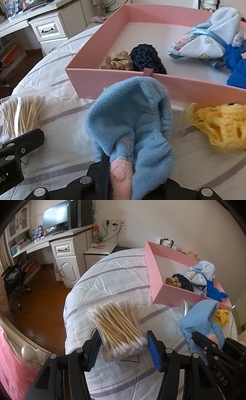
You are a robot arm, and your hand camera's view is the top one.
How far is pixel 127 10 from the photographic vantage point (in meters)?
0.293

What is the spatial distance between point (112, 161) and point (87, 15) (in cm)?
126.3

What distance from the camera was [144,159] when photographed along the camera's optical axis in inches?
3.06

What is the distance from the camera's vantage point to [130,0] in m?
1.099

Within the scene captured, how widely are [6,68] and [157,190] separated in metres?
2.480

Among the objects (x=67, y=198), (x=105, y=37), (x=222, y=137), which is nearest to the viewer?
(x=67, y=198)

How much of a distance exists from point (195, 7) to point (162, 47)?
41.38 inches

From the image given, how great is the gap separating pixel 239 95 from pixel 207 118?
0.128 ft

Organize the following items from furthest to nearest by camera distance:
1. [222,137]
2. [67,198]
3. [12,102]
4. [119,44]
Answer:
[119,44], [12,102], [222,137], [67,198]

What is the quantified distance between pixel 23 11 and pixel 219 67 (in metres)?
1.797

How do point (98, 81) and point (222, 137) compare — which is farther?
point (98, 81)

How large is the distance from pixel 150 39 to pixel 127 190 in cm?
24.4

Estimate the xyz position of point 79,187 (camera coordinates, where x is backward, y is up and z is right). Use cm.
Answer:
(-6.7, -4.5, -2.3)

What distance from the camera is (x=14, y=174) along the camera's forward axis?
0.077 meters

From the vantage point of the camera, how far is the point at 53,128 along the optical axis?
0.510 ft

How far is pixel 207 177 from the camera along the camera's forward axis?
0.337ft

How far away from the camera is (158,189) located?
0.071 metres

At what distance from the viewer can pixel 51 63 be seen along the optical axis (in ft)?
0.817

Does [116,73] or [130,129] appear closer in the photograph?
[130,129]

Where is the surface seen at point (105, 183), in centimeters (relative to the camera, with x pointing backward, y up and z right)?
(-7.4, -4.6, -1.0)

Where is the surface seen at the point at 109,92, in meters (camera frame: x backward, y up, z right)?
(-0.092, 0.004, -0.008)

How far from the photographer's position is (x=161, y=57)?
0.694ft

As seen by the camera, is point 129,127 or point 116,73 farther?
point 116,73
